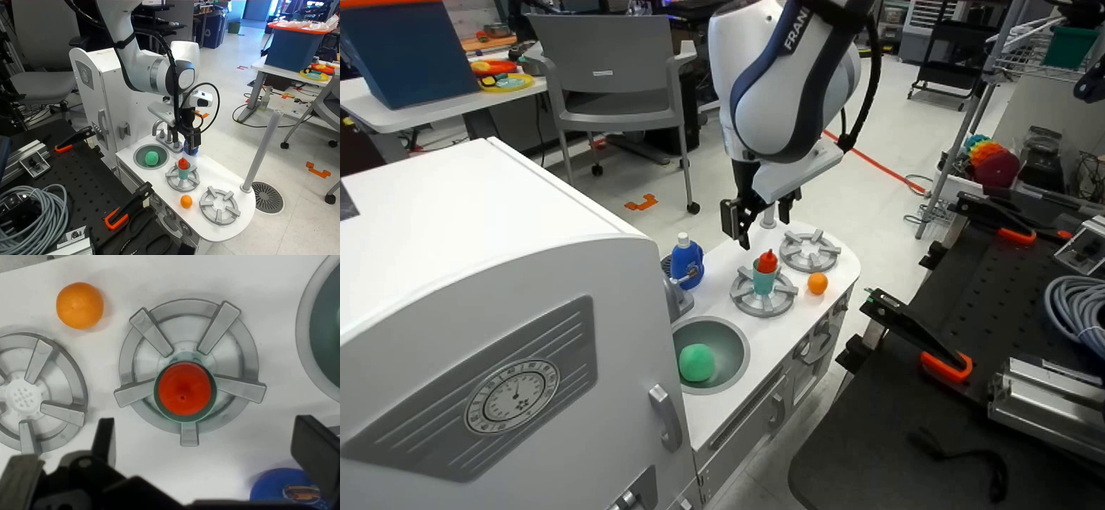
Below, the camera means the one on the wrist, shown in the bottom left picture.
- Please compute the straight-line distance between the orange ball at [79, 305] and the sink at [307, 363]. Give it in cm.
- It's about 21.0 centimetres.
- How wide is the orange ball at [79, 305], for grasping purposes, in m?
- About 0.042 metres across.
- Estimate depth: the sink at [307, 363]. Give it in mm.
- Roughly 296 millimetres.
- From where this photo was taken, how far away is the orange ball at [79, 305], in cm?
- 28.3 centimetres or so.
